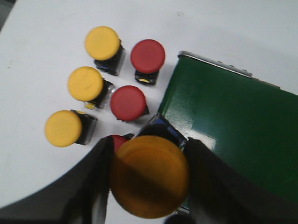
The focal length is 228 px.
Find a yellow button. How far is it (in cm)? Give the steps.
Position in the image: (149, 175)
Opposite edges: (110, 177), (188, 177)
Size in the image = 188 − 110 = 78 px
Real size ≈ 3.7 cm
Depth = focal length × real size ÷ size in the image = 228 × 3.7 ÷ 78 = 10.8 cm
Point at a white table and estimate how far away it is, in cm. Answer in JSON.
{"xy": [46, 46], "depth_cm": 32.8}
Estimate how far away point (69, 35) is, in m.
0.33
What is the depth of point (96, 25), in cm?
33.0
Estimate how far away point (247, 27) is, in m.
0.32
